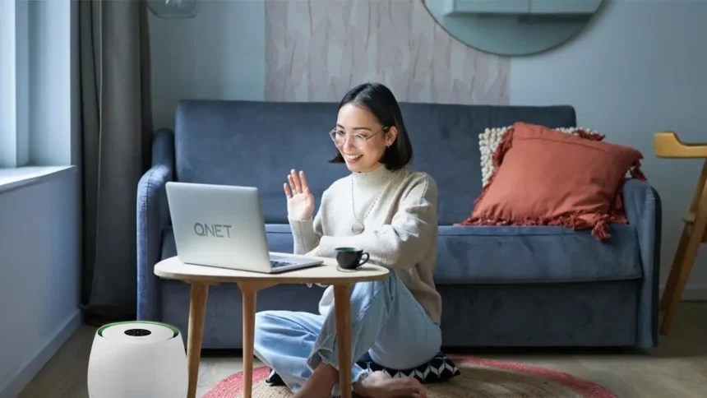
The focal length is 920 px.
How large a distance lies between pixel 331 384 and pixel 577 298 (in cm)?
114

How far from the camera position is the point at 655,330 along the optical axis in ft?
9.84

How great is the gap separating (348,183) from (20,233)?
935mm

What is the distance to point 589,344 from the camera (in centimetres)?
301

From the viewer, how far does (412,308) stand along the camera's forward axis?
7.57 ft

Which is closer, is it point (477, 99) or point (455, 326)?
point (455, 326)

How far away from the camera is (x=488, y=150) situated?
349 centimetres

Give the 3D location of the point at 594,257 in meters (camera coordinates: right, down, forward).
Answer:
(0.78, 0.19, 2.95)

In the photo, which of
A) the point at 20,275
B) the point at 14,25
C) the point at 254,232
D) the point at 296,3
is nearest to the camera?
the point at 254,232

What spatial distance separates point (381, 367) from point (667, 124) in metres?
2.17

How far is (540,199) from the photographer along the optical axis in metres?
3.17

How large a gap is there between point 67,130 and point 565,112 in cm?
189

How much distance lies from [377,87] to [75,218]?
1.48 m

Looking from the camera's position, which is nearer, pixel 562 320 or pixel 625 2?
pixel 562 320

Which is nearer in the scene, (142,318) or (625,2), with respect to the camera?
(142,318)

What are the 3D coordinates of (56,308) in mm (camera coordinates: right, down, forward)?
(-976, 360, 3012)

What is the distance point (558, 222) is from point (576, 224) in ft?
0.27

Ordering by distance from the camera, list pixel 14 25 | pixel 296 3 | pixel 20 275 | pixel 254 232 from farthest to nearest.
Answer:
1. pixel 296 3
2. pixel 14 25
3. pixel 20 275
4. pixel 254 232

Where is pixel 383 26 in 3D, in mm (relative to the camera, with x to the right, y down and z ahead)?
(126, -721, 3838)

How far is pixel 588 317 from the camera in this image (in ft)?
9.82

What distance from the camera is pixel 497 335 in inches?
117

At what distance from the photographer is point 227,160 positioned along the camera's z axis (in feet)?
11.2

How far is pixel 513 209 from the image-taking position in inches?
126
